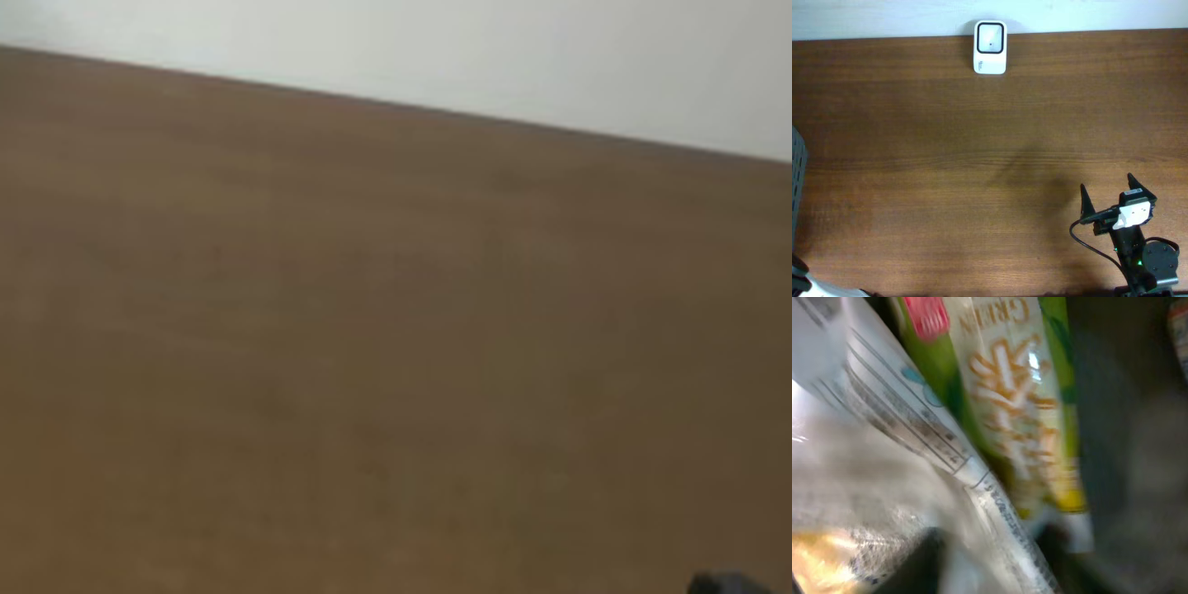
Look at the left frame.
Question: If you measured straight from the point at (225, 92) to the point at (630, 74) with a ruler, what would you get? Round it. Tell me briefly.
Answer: approx 21 cm

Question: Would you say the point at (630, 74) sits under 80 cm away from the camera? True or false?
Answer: true

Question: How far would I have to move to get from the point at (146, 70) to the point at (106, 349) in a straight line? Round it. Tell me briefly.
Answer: Around 25 cm, point to point.

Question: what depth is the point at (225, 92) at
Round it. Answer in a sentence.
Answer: That's 61 cm.

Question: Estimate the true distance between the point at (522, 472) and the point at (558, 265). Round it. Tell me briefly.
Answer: roughly 14 cm

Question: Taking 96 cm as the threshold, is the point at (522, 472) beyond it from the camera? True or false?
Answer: false

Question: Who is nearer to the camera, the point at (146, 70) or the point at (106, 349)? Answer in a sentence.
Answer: The point at (106, 349) is closest.

